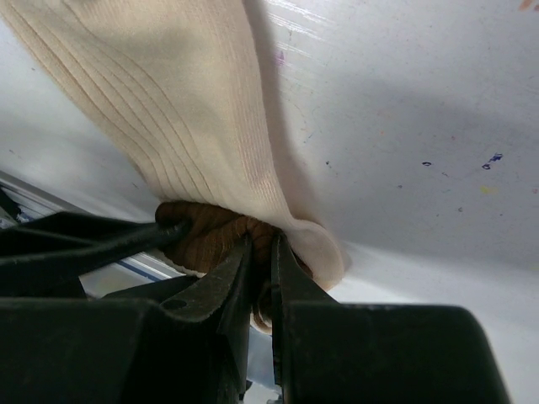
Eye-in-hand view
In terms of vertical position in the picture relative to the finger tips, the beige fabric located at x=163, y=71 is further up.
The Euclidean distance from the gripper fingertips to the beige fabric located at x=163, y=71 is 8.0cm.
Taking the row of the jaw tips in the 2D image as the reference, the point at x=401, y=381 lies below it.
